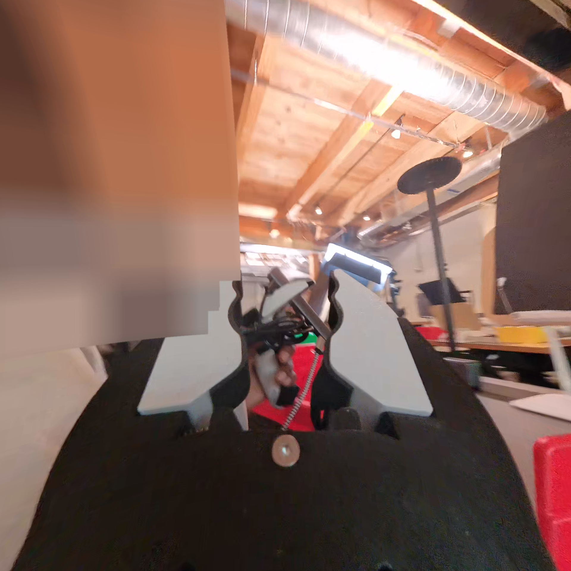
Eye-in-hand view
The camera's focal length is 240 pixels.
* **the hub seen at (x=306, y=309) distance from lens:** 25.9cm
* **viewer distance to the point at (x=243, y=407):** 23.7cm
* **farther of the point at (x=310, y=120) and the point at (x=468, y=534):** The point at (x=310, y=120)
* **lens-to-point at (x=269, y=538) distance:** 3.9cm
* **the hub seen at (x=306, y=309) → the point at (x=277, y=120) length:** 351.5cm
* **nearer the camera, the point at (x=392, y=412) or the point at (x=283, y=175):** The point at (x=392, y=412)
